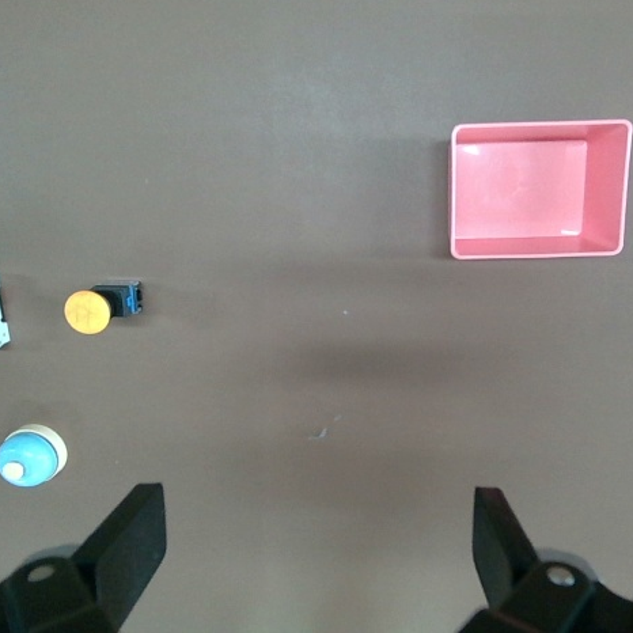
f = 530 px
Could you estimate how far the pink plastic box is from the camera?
49.8 centimeters.
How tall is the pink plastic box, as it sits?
5.3 centimeters.
